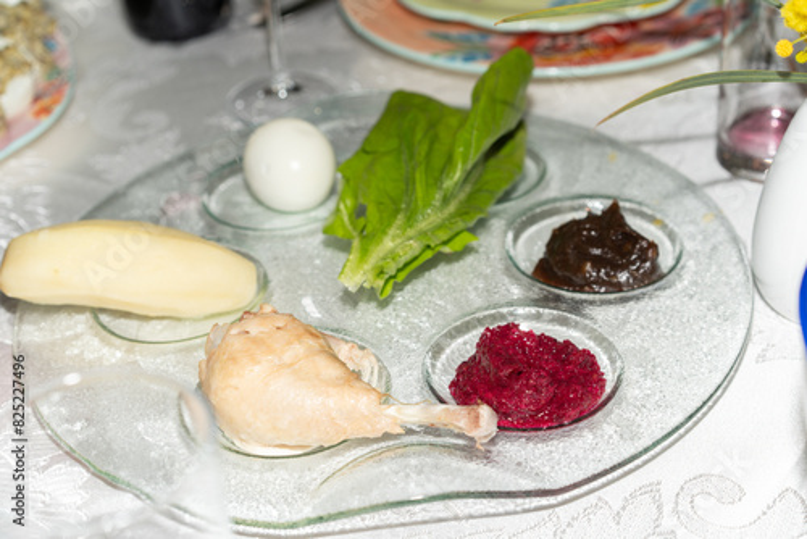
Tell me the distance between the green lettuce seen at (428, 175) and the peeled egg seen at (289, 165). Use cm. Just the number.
6.6
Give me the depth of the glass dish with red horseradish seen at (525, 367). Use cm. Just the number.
62.0
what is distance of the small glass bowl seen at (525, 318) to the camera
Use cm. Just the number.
67.0
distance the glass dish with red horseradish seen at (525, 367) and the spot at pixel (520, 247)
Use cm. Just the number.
10.8
